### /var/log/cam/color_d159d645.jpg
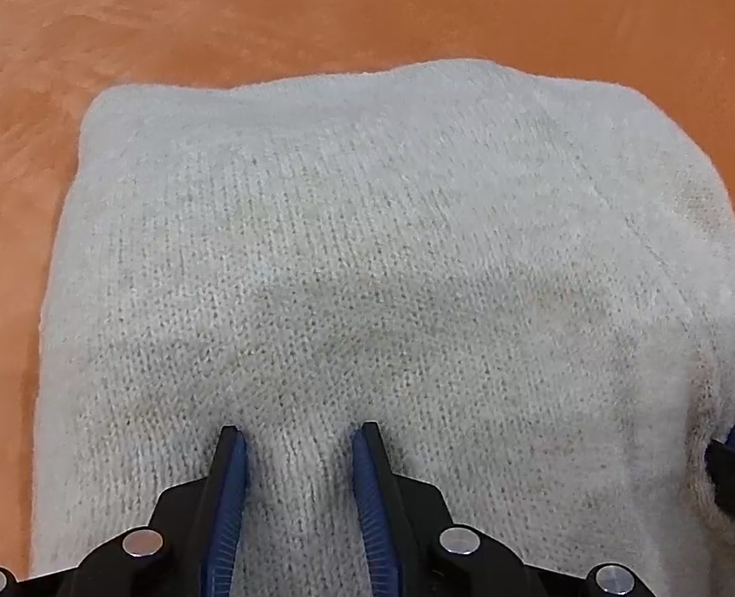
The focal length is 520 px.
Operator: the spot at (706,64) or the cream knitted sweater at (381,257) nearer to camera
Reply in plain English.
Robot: That's the cream knitted sweater at (381,257).
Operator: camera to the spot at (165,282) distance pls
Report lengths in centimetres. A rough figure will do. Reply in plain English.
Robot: Maybe 12 centimeters.
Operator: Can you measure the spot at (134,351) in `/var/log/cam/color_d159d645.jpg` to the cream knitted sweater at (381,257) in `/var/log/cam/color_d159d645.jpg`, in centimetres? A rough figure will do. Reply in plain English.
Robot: Looks like 6 centimeters.
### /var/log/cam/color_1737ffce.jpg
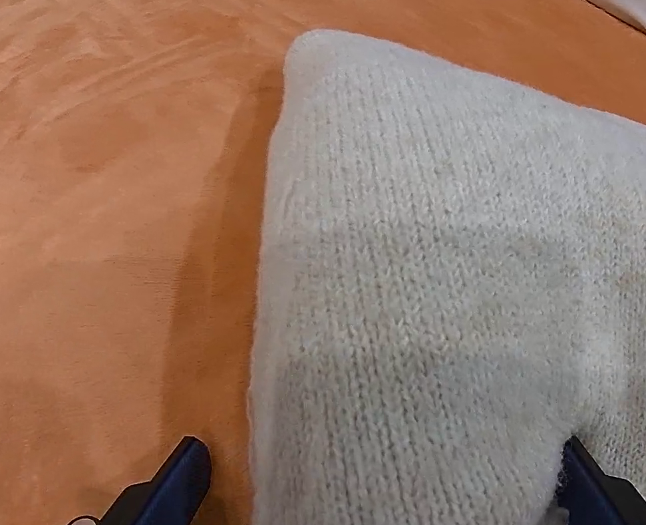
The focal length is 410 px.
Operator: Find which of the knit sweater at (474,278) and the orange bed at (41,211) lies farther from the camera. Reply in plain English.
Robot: It's the orange bed.
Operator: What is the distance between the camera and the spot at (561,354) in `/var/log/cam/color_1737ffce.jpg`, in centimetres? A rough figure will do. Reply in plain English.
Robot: Looks like 9 centimeters.
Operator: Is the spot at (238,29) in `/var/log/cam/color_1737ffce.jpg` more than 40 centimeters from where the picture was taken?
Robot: No.
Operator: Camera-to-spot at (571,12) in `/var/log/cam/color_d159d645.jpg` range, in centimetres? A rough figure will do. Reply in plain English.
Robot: The spot at (571,12) in `/var/log/cam/color_d159d645.jpg` sits about 36 centimeters away.
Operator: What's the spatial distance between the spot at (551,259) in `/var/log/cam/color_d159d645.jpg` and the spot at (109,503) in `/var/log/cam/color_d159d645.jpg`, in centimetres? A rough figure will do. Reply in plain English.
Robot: About 12 centimeters.
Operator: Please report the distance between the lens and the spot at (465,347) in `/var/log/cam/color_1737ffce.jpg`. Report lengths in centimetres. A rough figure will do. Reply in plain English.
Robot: Roughly 9 centimeters from the viewpoint.
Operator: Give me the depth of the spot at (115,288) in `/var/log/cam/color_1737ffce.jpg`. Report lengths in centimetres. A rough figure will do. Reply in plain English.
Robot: Around 13 centimeters.
